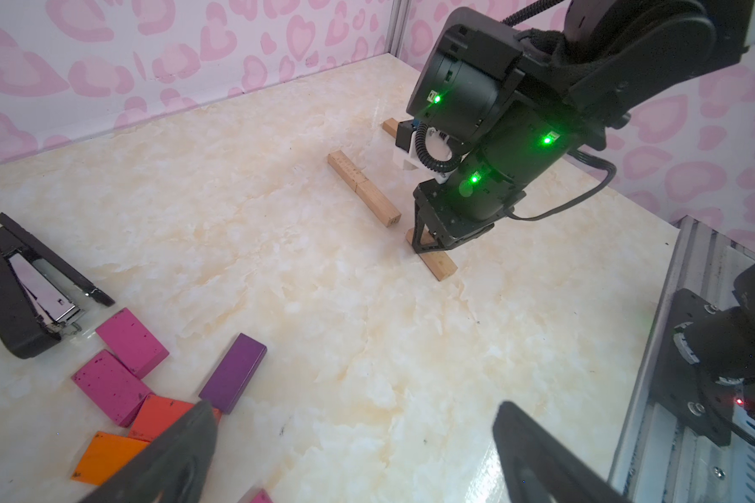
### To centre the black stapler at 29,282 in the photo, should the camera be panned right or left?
left

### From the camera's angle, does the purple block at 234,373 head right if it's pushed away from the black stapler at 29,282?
yes

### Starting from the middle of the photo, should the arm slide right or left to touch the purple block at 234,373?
left

